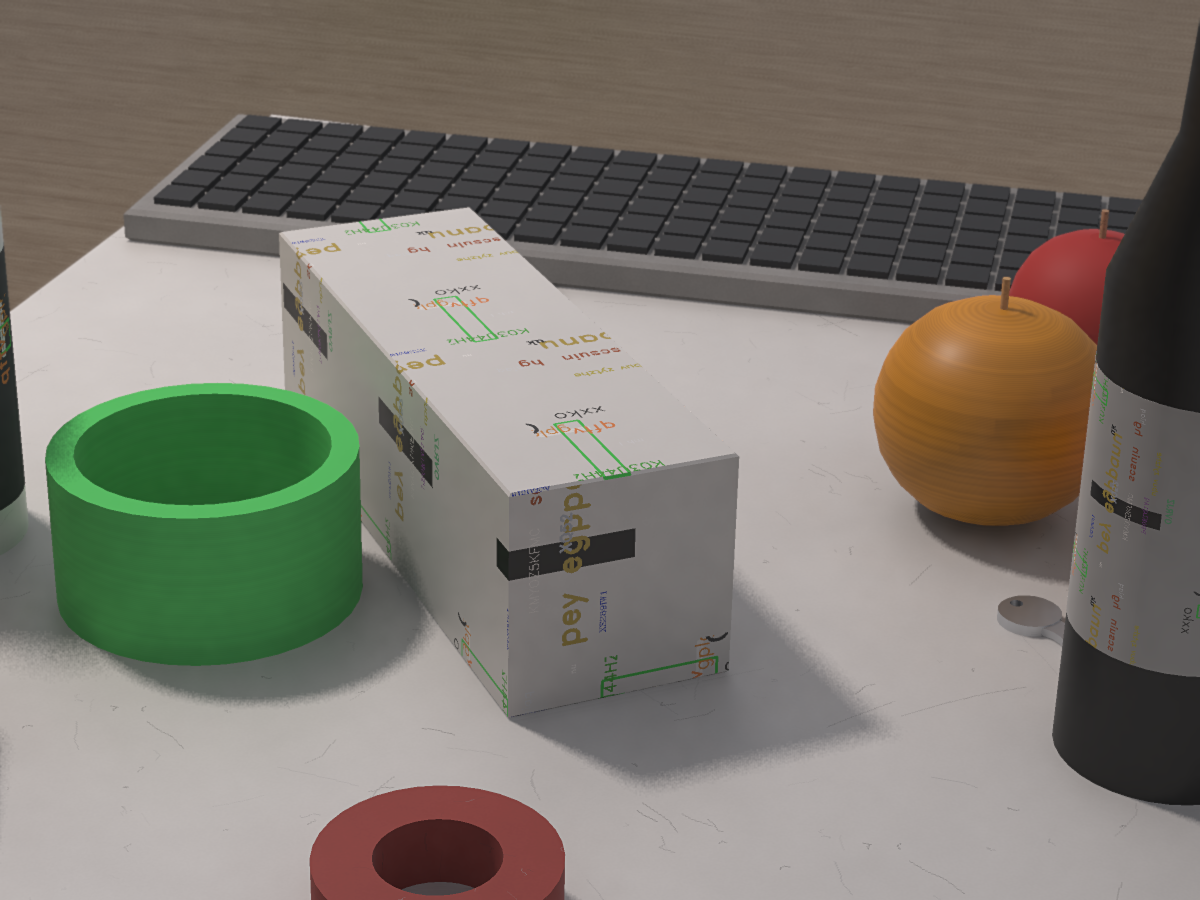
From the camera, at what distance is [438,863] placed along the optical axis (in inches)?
24.89

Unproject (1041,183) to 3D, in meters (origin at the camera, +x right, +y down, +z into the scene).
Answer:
(0.518, -0.313, 2.952)

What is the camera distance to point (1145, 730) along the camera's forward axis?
0.665 meters

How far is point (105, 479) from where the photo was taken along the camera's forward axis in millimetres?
772

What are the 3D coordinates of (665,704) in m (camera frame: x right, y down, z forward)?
(0.019, 0.072, 0.713)

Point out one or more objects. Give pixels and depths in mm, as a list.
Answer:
- keyboard (627, 215): 1018 mm

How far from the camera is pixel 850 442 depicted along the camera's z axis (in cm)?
87.0

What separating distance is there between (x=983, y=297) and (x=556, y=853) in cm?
27.8

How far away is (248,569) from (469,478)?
0.232ft

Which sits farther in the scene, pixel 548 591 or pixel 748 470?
pixel 748 470

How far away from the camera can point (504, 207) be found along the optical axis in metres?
1.024

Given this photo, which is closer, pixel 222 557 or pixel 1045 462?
pixel 222 557

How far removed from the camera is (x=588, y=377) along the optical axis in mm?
743

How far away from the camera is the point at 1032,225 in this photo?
101.7 cm

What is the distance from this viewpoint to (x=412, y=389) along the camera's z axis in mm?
737

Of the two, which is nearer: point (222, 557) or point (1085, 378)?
point (222, 557)

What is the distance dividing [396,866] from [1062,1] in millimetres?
3207

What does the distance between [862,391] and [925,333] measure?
116 millimetres
